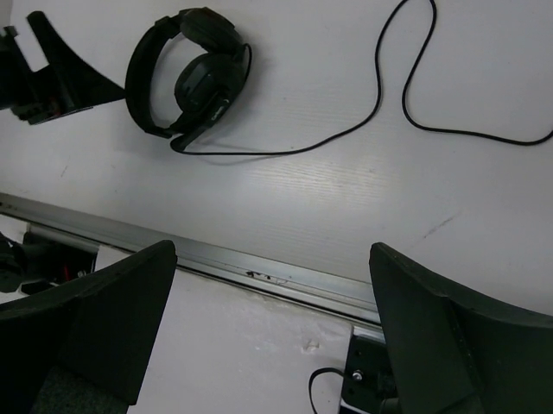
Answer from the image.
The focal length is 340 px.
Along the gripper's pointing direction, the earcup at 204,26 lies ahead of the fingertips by 0.328 meters.
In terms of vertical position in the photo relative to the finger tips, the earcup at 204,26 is further up.
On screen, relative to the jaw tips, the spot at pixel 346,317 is lower.
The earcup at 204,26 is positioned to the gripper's left.
